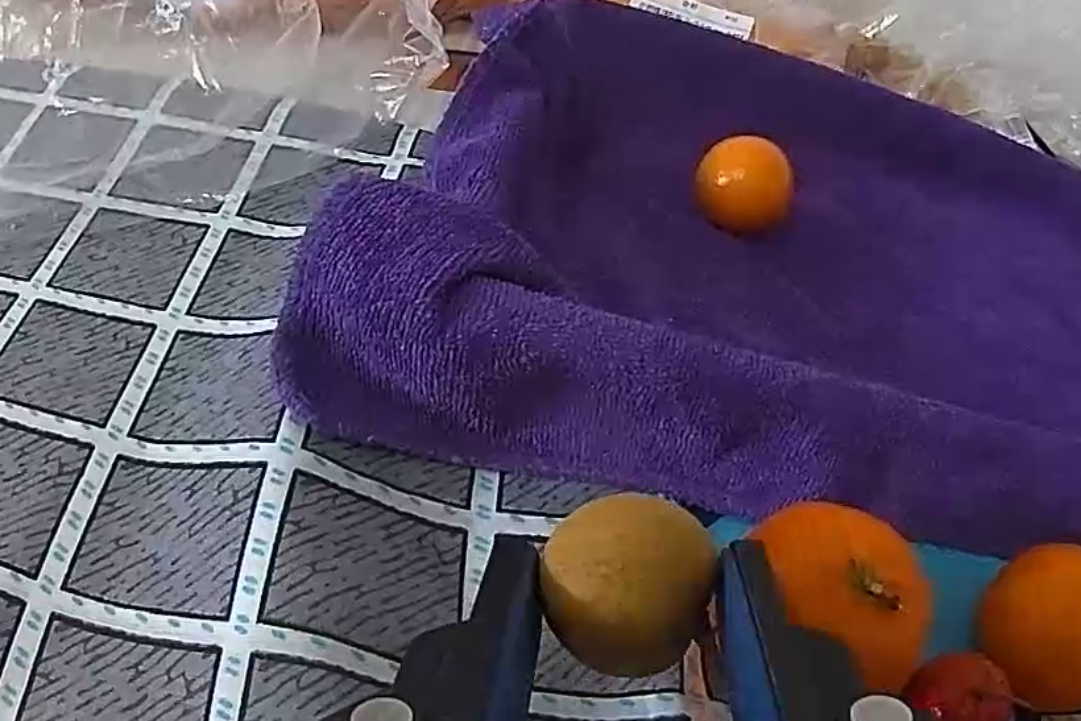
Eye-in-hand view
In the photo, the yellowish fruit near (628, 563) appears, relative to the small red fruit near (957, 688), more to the left.
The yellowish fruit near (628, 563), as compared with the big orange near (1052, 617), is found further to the left in the image.
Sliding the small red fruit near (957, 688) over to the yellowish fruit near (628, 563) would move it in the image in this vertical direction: up.
